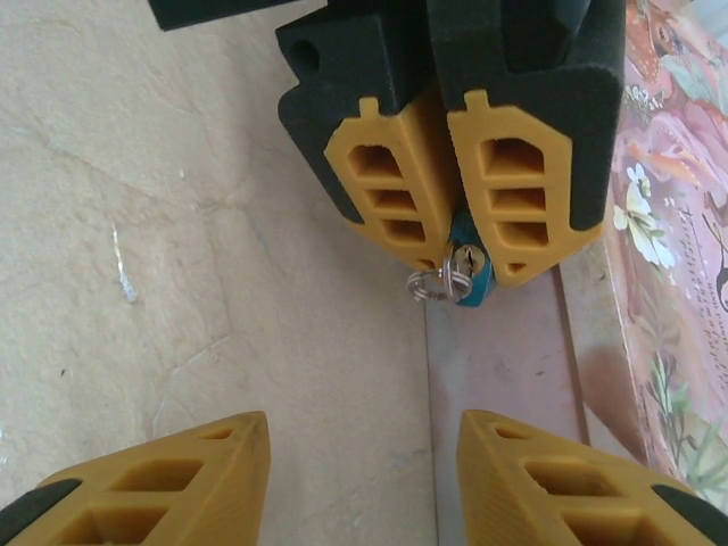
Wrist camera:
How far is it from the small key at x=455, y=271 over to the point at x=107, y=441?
Close to 10.6 cm.
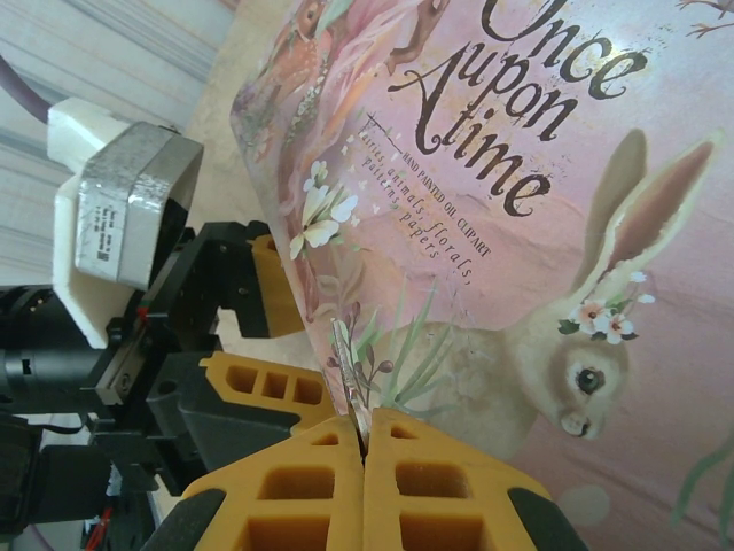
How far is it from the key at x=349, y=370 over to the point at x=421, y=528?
Close to 7.0 cm.
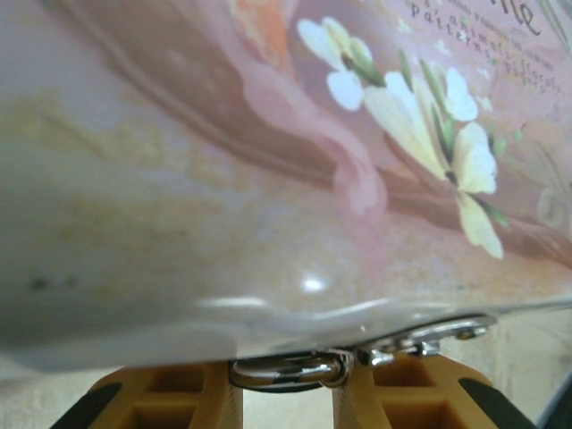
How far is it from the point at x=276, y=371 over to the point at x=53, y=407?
Close to 9.7 cm.
